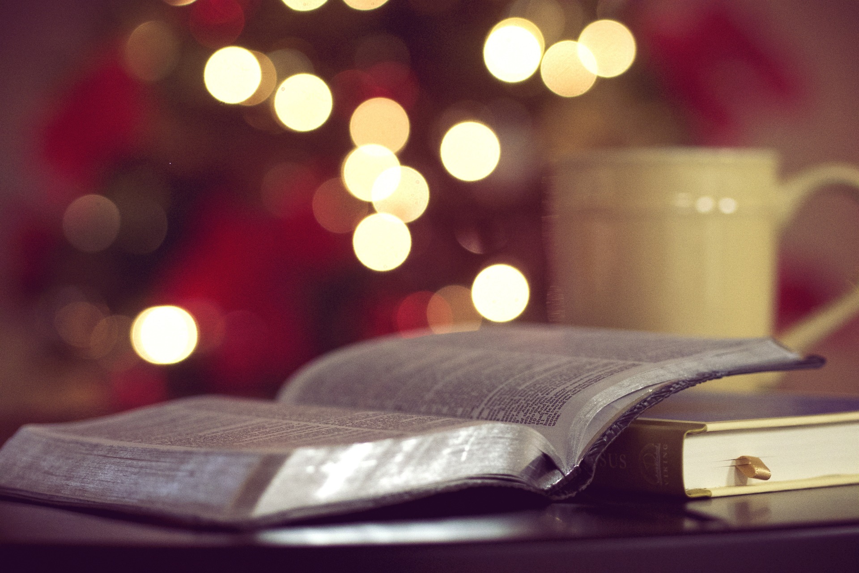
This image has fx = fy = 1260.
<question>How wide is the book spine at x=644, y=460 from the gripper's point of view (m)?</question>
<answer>0.027</answer>
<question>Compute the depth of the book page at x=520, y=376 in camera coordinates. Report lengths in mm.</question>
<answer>410</answer>
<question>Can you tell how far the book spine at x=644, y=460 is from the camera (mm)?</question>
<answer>378</answer>
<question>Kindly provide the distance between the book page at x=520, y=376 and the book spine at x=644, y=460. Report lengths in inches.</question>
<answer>2.1</answer>
